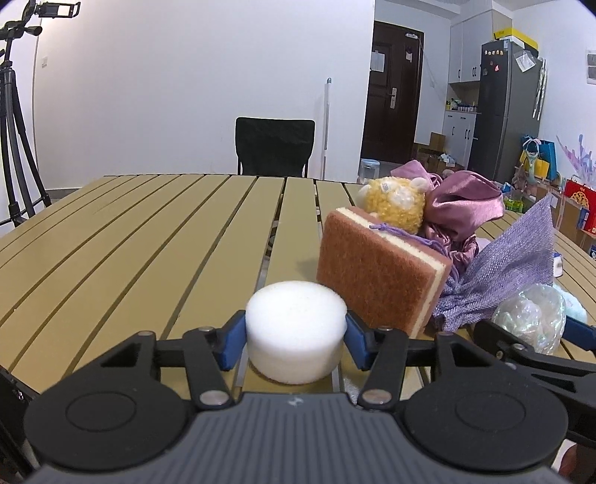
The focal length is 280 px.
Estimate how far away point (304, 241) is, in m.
0.326
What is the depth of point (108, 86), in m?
1.407
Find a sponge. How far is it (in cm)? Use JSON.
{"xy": [387, 278], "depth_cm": 17.5}
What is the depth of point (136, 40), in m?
1.263
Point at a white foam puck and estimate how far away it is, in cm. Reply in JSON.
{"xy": [294, 319], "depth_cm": 13.2}
